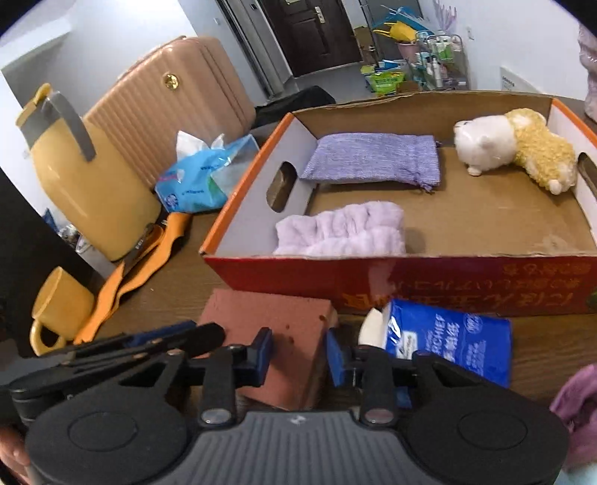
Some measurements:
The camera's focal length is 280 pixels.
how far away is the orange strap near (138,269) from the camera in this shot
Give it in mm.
337 millimetres
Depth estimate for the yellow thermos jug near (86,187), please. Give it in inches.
11.7 inches
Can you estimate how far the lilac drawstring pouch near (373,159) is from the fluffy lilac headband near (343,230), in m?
0.106 metres
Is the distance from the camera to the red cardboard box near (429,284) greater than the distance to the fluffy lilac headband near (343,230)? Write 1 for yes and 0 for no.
0
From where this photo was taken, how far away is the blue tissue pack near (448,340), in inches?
4.6 inches
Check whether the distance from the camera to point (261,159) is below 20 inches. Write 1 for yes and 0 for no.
1
